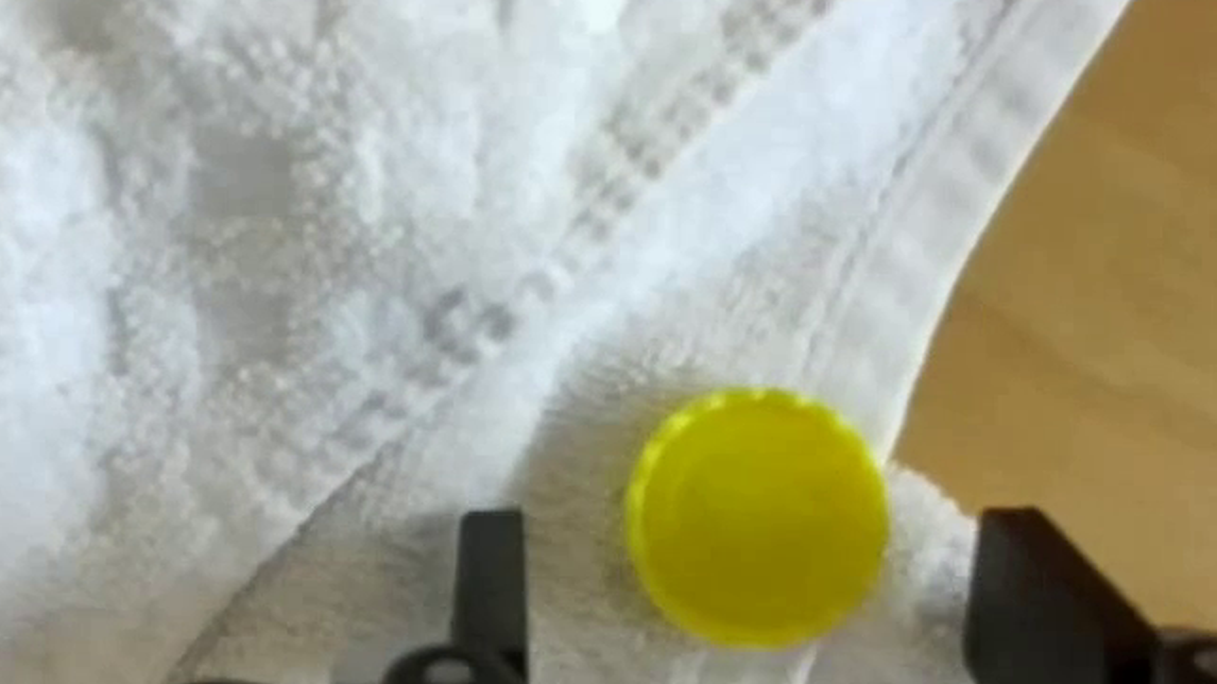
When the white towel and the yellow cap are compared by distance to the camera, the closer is the white towel.
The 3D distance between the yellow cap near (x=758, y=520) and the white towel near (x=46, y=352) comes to 3 inches.
